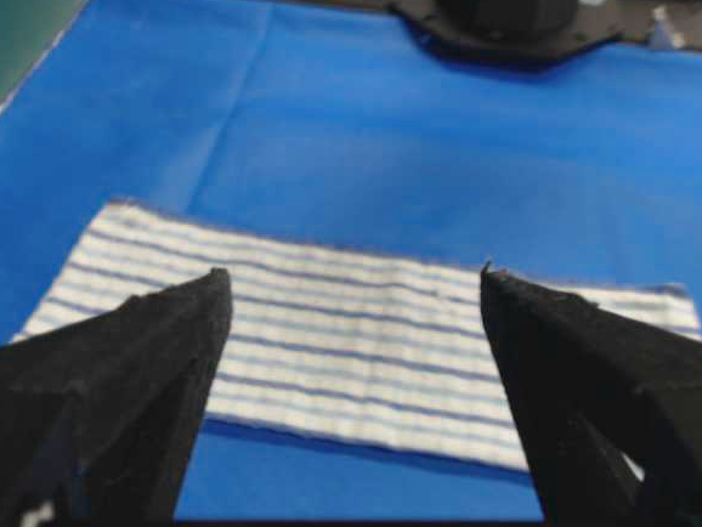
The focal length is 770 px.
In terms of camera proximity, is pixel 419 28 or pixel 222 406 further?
pixel 419 28

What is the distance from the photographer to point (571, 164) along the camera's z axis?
0.59 m

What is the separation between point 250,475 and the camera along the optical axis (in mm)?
396

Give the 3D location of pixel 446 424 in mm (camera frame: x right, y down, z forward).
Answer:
(52, 87, 422)

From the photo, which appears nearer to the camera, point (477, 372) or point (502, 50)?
point (477, 372)

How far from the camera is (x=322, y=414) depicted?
0.42m

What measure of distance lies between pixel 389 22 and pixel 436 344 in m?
0.37

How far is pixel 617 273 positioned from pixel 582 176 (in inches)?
3.86

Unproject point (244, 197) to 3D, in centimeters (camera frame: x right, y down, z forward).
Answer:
(-7.5, -4.6, 54.0)

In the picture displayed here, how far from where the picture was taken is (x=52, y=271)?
47.8cm

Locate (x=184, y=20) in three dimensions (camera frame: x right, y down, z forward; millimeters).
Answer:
(-152, -222, 698)

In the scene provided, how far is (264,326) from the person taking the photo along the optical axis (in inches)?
18.23

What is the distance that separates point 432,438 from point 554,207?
0.721ft

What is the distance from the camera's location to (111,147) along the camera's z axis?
56.8cm

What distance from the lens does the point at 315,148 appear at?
0.58 meters

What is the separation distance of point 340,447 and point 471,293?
13.7 cm

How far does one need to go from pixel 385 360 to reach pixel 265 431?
0.270 feet

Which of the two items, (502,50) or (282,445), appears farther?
(502,50)

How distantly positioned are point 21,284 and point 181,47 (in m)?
0.29

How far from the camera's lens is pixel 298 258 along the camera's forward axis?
0.50 m

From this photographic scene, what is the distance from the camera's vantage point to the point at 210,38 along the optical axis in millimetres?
680
